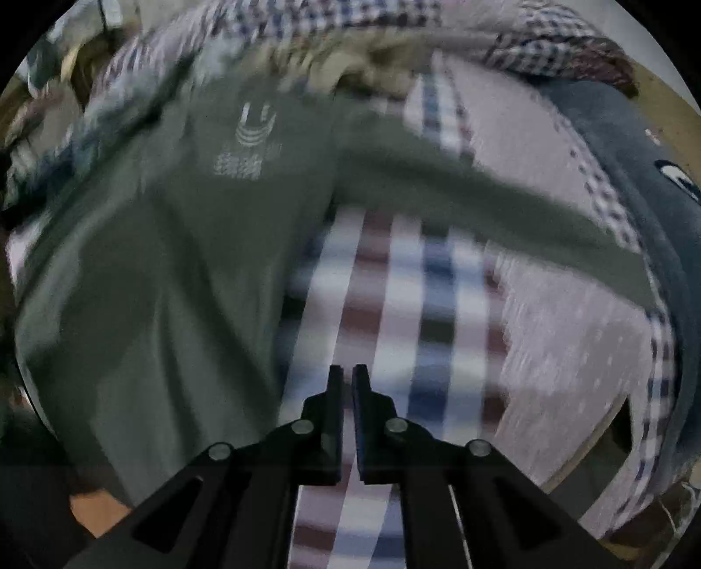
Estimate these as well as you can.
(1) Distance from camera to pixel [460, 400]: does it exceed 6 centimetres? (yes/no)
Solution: yes
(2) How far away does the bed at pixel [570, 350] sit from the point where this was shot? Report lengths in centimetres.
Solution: approx. 15.7 centimetres
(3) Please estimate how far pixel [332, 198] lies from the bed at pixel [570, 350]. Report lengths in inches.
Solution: approx. 9.3 inches
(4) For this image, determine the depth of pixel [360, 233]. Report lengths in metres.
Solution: approx. 0.204 metres
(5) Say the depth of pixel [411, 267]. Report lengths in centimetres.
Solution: approx. 18.4 centimetres
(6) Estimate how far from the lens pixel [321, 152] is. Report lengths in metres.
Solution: approx. 0.243 metres
